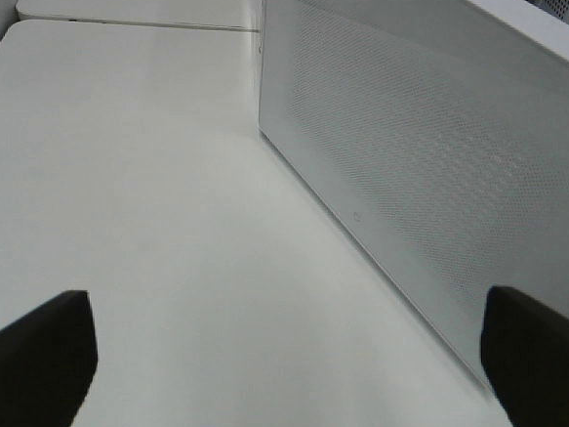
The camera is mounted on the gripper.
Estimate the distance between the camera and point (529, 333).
In this image, the depth of point (529, 333) is roughly 101 mm.
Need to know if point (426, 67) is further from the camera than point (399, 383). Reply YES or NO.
NO.
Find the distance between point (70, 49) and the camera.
The range from the camera to point (70, 49) is 619 mm.
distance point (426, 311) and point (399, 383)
The distance of point (426, 311) from point (399, 383) is about 62 mm.
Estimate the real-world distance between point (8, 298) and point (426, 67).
In the real scene, point (8, 298) and point (426, 67) are separated by 356 mm, point to point.
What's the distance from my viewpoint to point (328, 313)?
The distance from the camera to point (328, 313) comes out to 399 mm.
